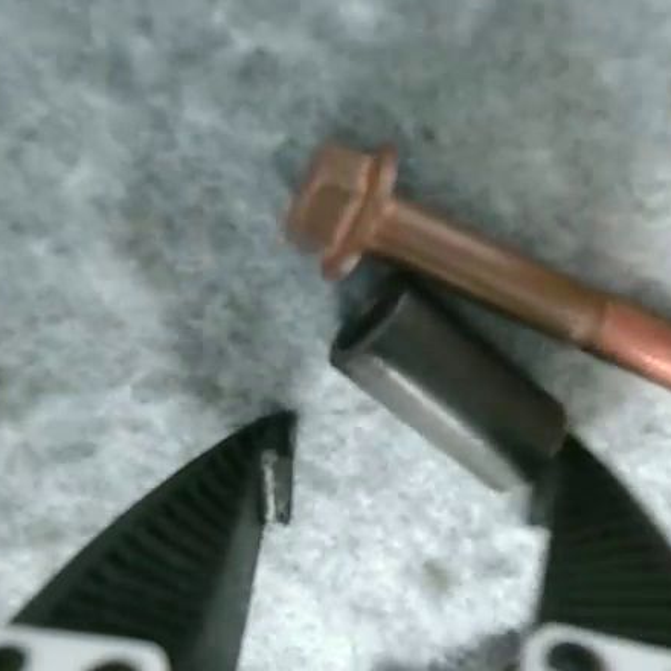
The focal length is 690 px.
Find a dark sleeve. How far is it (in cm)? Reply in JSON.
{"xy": [447, 382], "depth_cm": 9.5}
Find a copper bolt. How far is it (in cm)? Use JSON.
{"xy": [508, 282], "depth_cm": 9.2}
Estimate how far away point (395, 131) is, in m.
0.090
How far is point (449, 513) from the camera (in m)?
0.114
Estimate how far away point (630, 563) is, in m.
0.092
